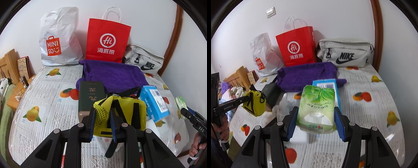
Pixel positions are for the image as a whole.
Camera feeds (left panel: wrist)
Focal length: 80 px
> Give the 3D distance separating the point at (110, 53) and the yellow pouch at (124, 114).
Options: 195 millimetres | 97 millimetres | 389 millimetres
389 millimetres
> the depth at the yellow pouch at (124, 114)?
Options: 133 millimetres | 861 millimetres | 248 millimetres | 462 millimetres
133 millimetres
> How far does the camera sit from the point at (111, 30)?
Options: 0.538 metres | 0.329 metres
0.329 metres
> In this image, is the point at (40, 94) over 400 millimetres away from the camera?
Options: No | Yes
No
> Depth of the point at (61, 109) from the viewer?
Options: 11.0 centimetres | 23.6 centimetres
23.6 centimetres
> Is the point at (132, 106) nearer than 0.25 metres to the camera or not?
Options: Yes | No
Yes
